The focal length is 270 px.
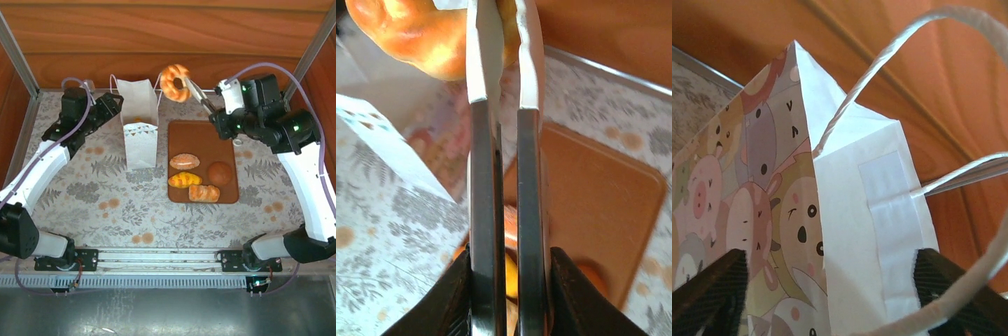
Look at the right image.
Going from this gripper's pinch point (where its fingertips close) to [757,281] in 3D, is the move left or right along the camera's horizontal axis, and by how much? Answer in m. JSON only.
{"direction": "left", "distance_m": 0.037}

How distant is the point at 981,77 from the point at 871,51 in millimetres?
223

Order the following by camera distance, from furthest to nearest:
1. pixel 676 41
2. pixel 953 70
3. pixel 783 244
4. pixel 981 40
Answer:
pixel 953 70, pixel 981 40, pixel 676 41, pixel 783 244

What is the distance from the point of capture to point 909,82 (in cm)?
52.7

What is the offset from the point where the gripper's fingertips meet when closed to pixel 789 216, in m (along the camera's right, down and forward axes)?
(-0.020, -0.010, 0.029)

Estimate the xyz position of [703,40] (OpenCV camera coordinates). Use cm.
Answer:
(-21.2, -19.7, 40.9)

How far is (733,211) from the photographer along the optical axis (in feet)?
0.510

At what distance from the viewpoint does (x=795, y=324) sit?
0.111 m

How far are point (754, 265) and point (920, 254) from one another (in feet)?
0.279

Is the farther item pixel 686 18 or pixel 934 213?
pixel 934 213

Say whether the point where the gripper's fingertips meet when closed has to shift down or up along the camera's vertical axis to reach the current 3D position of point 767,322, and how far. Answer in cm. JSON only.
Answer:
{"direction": "down", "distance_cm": 3.8}

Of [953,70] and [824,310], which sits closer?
[824,310]

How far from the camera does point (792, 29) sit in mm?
411

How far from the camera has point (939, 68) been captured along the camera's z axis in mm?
497

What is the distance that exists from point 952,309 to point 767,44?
45.1 centimetres

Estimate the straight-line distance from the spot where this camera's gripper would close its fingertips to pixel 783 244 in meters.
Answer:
0.036

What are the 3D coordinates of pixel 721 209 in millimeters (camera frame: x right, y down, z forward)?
(-73, 26, 165)

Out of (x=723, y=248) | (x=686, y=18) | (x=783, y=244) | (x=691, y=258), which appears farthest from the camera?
(x=686, y=18)

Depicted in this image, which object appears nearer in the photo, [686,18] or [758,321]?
[758,321]

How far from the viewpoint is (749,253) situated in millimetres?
138

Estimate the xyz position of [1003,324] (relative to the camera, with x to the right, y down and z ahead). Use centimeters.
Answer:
(3.0, 2.9, 5.2)

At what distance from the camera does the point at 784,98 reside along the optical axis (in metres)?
0.142

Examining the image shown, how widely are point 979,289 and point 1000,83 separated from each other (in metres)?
0.578

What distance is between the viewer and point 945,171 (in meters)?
0.850

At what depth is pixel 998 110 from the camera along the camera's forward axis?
23.74 inches

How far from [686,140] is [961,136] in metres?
0.607
